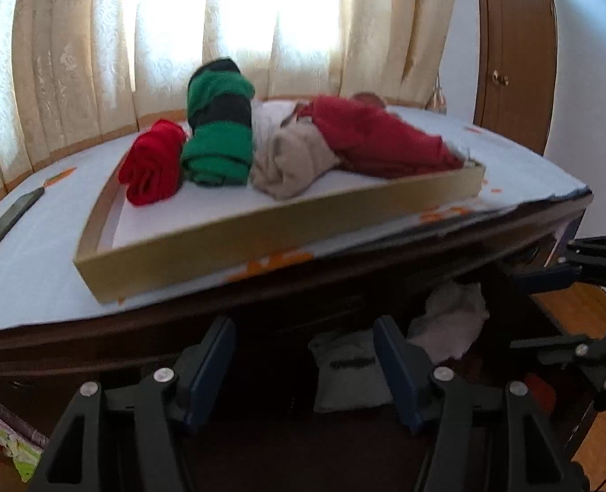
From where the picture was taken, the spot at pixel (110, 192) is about 18.0 centimetres away.
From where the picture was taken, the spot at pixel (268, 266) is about 12.9 centimetres away.
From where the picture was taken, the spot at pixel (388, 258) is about 15.0 centimetres away.
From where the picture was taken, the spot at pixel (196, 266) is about 12.0 centimetres away.
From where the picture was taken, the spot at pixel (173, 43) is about 41.6 centimetres away.
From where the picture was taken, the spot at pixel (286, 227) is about 13.1 centimetres away.
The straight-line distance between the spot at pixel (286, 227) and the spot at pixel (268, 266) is 2.0 centimetres.
